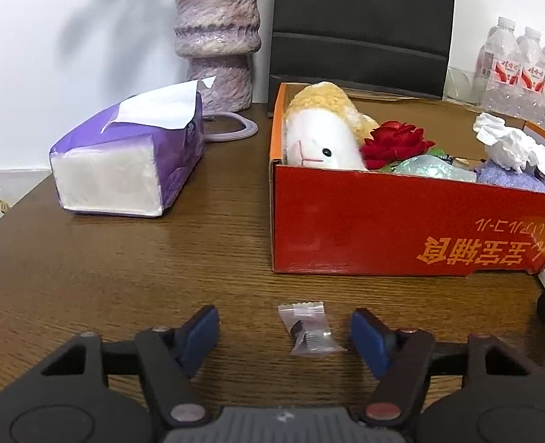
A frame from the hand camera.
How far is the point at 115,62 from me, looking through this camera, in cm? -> About 56.4 cm
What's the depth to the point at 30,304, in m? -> About 0.169 m
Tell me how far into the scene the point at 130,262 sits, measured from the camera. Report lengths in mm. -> About 206 mm
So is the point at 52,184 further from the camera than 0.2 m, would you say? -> Yes
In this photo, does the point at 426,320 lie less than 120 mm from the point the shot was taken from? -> No
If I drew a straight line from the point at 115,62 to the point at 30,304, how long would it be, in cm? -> About 56.6 cm
